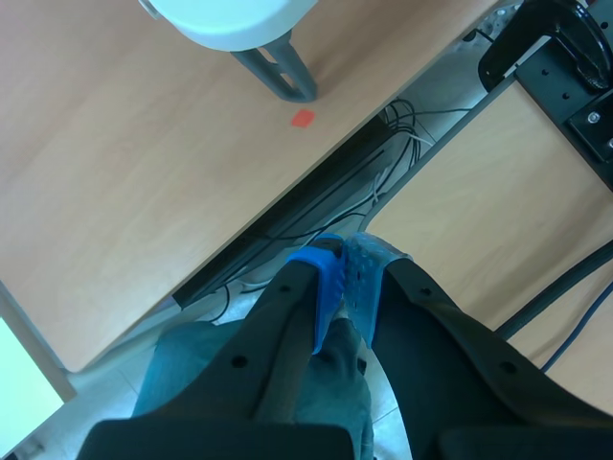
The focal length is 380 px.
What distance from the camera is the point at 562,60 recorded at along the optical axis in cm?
35.1

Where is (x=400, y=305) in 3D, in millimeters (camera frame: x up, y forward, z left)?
(-17, 95, -23)

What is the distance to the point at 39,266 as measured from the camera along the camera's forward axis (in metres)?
0.53

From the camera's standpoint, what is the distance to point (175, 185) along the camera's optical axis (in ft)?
1.55

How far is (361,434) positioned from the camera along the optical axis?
2.253 feet

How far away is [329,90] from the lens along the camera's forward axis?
1.382ft

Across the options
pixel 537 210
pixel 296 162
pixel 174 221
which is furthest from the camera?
pixel 174 221

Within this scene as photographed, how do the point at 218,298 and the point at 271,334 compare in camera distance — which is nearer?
the point at 271,334

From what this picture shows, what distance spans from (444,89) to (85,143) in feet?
2.78

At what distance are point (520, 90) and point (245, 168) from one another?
0.30 meters

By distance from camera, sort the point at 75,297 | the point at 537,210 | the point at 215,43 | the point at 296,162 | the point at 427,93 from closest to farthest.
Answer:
1. the point at 215,43
2. the point at 537,210
3. the point at 296,162
4. the point at 75,297
5. the point at 427,93

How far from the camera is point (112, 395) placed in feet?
4.00

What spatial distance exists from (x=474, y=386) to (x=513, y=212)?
364mm

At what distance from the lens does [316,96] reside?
0.42 m

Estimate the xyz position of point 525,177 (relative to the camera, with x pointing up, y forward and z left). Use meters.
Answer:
(0.060, 0.375, -0.216)

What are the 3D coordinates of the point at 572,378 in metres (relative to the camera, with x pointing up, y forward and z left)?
(-0.144, 0.383, -0.269)

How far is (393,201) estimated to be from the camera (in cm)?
40.8

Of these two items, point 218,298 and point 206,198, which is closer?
point 206,198

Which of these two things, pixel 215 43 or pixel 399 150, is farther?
pixel 399 150

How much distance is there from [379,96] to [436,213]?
0.465ft

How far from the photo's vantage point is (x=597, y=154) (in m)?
0.35

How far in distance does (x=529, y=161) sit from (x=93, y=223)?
529mm

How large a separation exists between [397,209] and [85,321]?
0.45m
